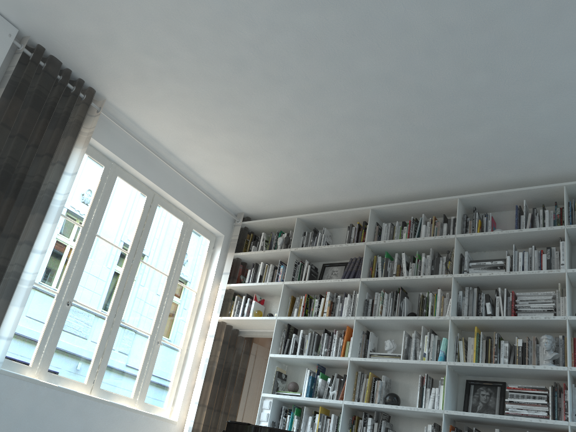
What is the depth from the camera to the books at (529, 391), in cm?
405.9
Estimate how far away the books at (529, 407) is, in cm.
401.7
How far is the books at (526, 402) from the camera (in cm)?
402.5
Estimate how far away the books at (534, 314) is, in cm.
426.9
